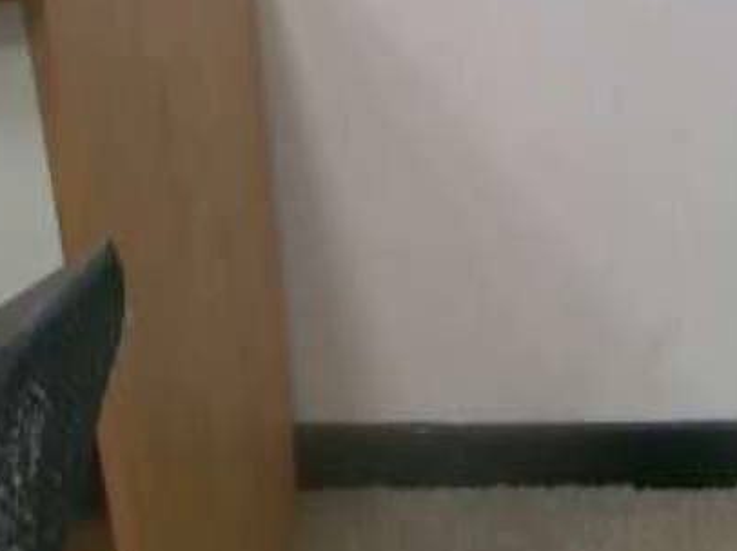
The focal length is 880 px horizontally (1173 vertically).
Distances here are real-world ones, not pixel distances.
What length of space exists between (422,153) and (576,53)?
5.72 inches

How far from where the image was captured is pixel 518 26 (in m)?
0.719

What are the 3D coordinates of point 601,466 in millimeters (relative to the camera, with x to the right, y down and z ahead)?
(222, 137, 830)

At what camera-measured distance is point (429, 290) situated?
806mm

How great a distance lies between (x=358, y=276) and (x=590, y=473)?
0.862 feet

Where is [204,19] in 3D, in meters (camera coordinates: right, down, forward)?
(-0.114, -0.135, 0.621)

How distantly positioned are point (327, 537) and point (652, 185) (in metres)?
0.375

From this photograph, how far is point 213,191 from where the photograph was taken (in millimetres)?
637

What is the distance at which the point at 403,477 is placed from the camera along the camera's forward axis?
85.8 cm

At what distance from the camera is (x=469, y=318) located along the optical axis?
80.9 centimetres

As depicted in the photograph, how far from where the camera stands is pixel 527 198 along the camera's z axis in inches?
30.14

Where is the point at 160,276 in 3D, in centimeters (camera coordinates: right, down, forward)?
(-12.5, 0.0, 54.2)

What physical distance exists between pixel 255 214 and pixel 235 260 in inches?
2.26

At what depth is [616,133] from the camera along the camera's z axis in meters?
0.736

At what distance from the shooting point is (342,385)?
0.849m

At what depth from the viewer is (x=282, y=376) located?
81.5cm

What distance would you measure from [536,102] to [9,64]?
44.4 centimetres
